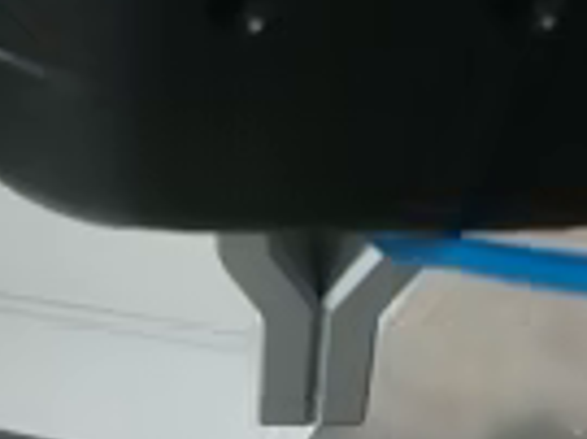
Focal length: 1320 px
Depth reading at pixel (132, 236) in feet? Roughly is fine. Reply in plain English.
Close to 5 feet.
depth of pixel (2, 345)
(in feet) Roughly is fine. Reply in plain English.
That's 6 feet.
How far away does pixel (250, 415) sit from the point where this was shot in feet? Roughly is fine. Reply in plain English.
It's about 5 feet away.
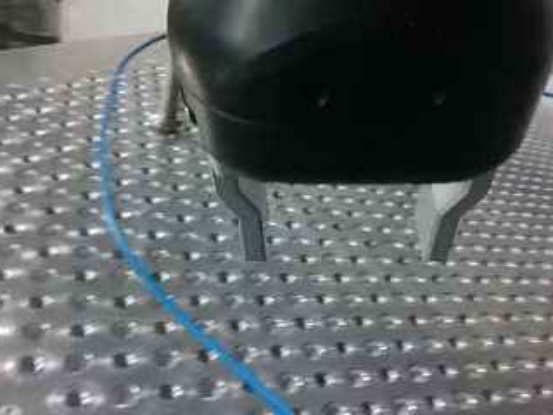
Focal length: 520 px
Depth reading at pixel (42, 40) in feet? Roughly is fine. Reply in plain English.
Close to 7 feet.
How far away does pixel (2, 140) sit from the point where this was shot in feet? Roughly is fine. Reply in plain English.
It's about 1 foot away.
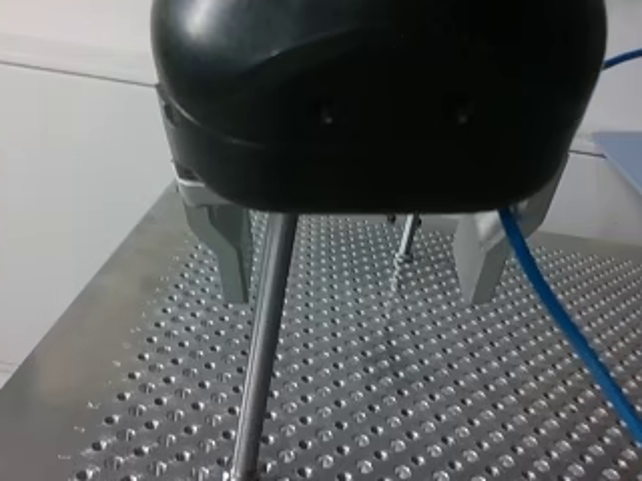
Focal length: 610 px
Depth reading at the silver perforated table at (440, 421) in feet? Roughly is fine. Reply in plain English.
Close to 1 foot.
How far away does pixel (121, 59) sit from the point where this was shot in feet? Roughly is fine. Reply in plain English.
It's about 4 feet away.
